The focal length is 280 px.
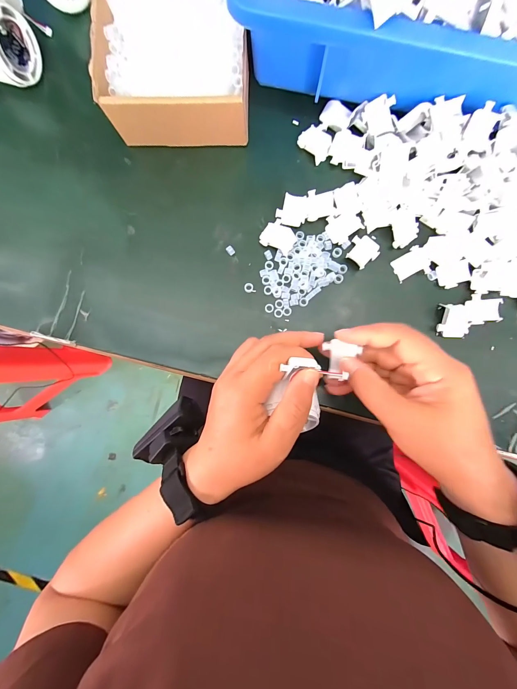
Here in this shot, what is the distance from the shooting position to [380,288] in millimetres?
283

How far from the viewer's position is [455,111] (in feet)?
0.820

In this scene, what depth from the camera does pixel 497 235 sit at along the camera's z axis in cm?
26.5

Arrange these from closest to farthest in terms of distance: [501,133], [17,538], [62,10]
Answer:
1. [501,133]
2. [62,10]
3. [17,538]

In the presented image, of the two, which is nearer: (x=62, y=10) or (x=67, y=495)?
(x=62, y=10)

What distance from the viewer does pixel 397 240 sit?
27.8 centimetres

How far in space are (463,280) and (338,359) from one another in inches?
6.58

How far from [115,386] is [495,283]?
43.99 inches

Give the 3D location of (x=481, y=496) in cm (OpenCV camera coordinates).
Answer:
(15.0, 10.2, 18.5)

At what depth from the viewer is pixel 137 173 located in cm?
29.2

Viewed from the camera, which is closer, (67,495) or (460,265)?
(460,265)

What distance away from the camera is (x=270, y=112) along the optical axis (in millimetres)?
289

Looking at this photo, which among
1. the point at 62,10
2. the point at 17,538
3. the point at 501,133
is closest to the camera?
the point at 501,133

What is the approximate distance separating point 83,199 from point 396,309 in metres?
0.343

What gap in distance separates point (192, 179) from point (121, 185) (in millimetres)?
74

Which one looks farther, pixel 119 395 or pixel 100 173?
pixel 119 395

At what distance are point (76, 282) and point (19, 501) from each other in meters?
1.211

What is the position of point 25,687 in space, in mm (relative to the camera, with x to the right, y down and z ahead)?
(-144, 212, 171)

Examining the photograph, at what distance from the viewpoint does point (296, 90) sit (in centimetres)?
27.6

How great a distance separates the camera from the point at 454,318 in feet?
0.892

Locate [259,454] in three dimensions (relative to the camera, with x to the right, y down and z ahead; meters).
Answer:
(0.000, 0.076, 0.191)

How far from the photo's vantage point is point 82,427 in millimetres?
1045

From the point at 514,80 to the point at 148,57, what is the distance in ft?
1.090
